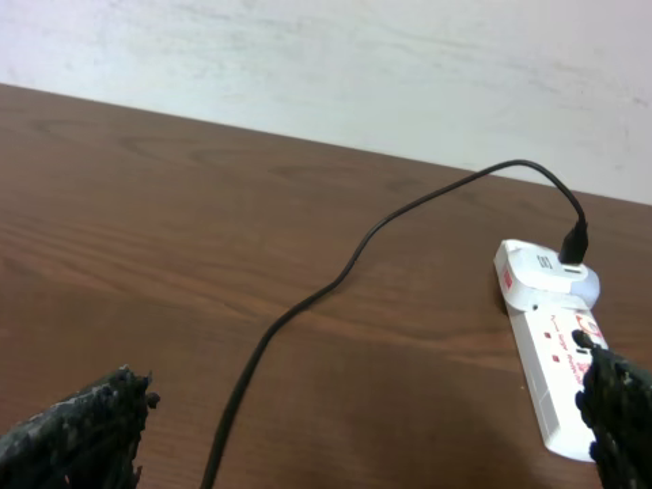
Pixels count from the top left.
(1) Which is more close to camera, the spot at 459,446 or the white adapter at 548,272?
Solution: the spot at 459,446
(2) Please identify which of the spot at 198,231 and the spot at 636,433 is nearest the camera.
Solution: the spot at 636,433
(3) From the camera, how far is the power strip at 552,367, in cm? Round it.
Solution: 29 cm
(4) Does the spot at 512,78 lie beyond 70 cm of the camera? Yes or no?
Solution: no
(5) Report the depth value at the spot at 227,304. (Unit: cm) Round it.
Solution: 34 cm
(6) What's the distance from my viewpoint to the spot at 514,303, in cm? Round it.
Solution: 34 cm
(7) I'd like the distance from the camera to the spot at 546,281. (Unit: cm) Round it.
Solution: 32 cm
